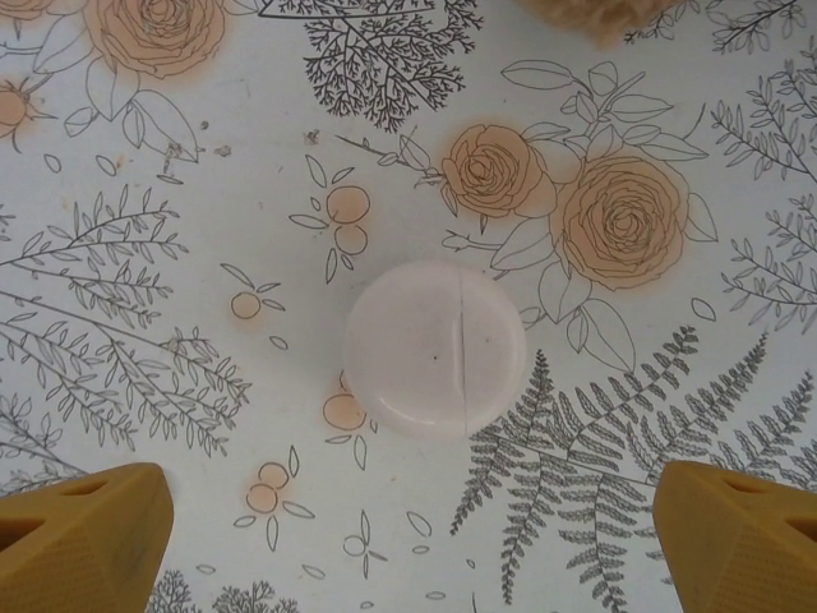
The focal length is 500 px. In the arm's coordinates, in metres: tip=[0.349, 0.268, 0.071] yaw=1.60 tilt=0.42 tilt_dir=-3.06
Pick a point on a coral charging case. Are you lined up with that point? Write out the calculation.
Coral charging case: pixel (424, 386)
Going straight down, the gripper lands at: (415, 428)
Gap right in the picture ≈ 0.002 m
Gap up in the picture ≈ 0.011 m
Picture right, in the arm's axes = (cos(yaw), sin(yaw)) = (cos(1.60), sin(1.60)) = (-0.029, 1.000)
Picture up, in the arm's axes = (-sin(yaw), cos(yaw)) = (-1.000, -0.029)
Move = gap right × picture right + gap up × picture up = 0.002 × (-0.029, 1.000) + 0.011 × (-1.000, -0.029) = (-0.011, 0.002) m
Target = tip + move = (0.349, 0.268) + (-0.011, 0.002) = (0.338, 0.270) m
Length of the move = √((-0.011)² + 0.002²) = 0.011 m
Lined up (within 0.02 m)? 0.011 < 0.02, so yes
